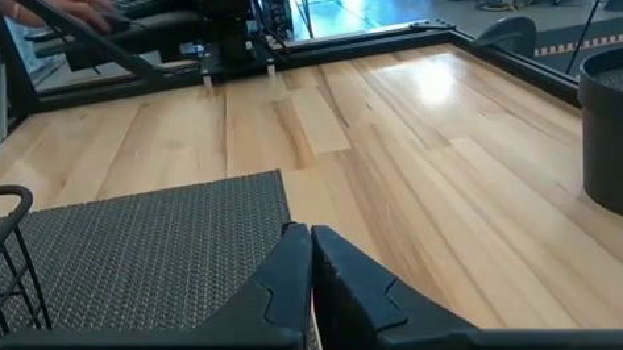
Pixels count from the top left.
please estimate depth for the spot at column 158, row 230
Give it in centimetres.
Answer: Somewhere near 36.9 centimetres.
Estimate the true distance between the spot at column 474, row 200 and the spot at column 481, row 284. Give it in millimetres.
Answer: My estimate is 96 millimetres.
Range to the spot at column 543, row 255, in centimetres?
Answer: About 30.9 centimetres from the camera.
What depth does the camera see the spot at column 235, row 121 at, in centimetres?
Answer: 56.2 centimetres from the camera.
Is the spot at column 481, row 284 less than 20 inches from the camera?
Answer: Yep
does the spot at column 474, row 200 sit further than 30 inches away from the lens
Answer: Nope
